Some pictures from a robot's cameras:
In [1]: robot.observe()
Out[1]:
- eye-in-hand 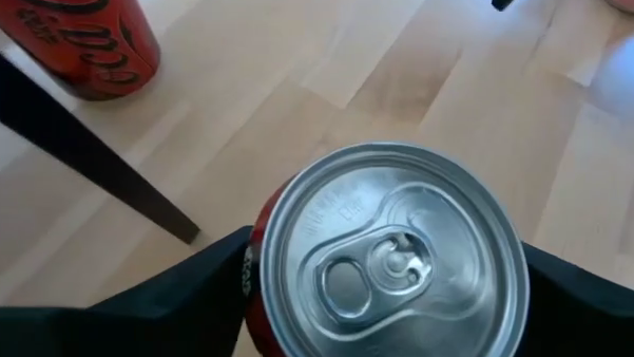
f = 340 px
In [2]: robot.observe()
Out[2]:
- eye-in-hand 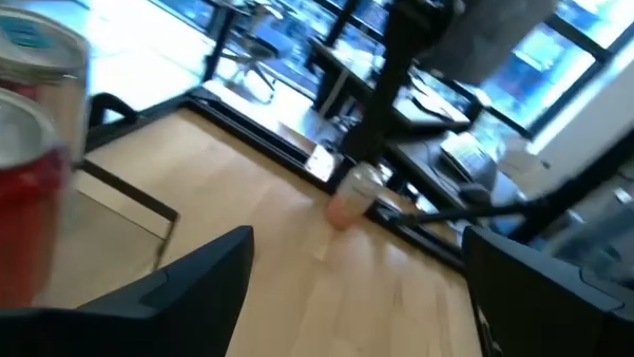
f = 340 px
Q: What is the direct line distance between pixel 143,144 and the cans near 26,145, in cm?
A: 47.1
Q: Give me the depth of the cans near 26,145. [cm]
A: 13.3
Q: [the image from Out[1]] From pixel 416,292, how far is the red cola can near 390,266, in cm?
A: 0.8
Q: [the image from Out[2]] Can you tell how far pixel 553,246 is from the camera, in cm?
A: 175.2
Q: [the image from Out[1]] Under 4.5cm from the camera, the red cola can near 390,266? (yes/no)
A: no
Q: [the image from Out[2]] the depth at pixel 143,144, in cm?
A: 56.8
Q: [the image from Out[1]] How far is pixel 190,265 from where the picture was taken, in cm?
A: 7.6
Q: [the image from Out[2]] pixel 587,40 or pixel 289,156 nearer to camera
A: pixel 289,156
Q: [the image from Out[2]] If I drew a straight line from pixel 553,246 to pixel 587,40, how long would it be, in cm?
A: 235.4
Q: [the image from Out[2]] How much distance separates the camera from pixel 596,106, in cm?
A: 288.1
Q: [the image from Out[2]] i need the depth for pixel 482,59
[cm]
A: 106.5
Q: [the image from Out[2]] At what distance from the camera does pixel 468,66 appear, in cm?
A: 103.1
